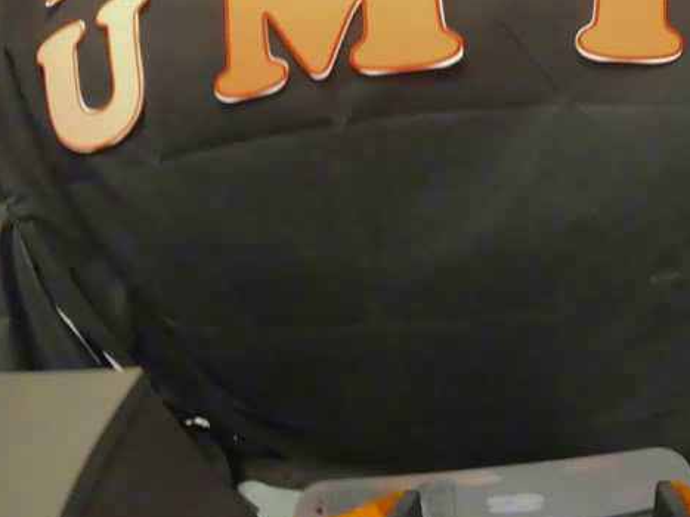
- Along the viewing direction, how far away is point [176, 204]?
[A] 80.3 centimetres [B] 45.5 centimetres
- A
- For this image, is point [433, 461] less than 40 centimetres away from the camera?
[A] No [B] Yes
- A
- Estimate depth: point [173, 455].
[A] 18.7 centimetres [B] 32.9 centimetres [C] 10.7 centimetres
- B
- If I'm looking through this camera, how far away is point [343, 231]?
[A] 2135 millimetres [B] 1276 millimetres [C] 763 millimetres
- C
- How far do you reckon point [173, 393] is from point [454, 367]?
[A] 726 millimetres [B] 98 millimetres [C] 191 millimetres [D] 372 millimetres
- A
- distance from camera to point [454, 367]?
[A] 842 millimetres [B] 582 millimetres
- A
